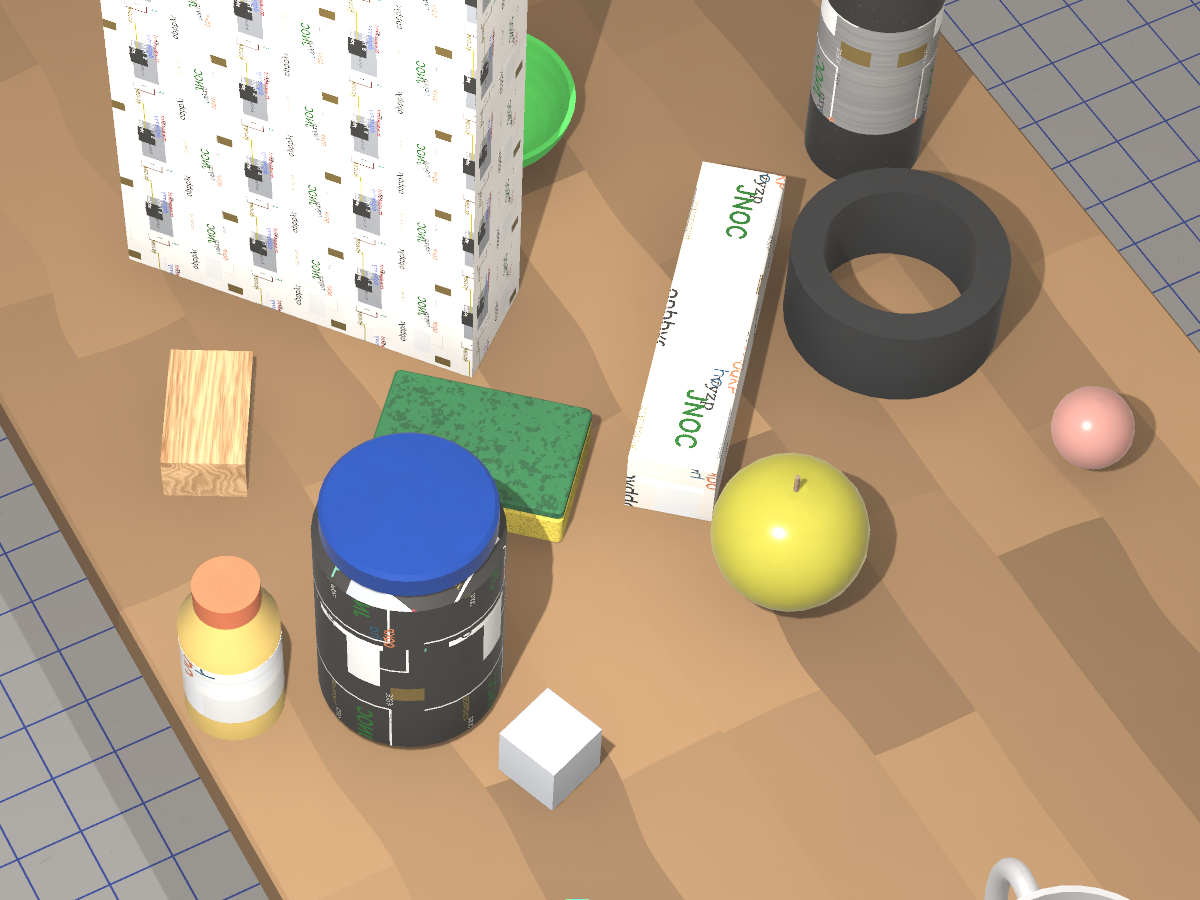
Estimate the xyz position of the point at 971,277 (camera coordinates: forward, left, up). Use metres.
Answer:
(1.747, -0.183, 0.085)

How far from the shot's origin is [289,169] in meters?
1.66

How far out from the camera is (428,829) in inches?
62.26

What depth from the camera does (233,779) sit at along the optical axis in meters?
1.59

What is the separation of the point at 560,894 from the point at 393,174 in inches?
13.29

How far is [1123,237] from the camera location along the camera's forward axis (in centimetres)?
286.2

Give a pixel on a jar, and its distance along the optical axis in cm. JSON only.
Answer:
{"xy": [409, 589], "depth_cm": 150.1}

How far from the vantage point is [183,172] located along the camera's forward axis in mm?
1690

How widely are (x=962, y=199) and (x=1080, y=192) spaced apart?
1.17m

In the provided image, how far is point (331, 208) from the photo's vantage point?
1.67 m

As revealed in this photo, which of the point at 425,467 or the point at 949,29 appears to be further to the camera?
the point at 949,29

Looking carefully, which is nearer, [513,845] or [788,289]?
[513,845]

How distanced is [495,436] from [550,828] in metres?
0.20

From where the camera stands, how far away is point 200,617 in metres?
1.54

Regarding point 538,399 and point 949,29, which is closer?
point 538,399

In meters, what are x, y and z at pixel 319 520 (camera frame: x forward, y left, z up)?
(1.513, 0.120, -0.030)

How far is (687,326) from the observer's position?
1.70 m

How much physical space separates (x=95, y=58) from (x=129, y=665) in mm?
835
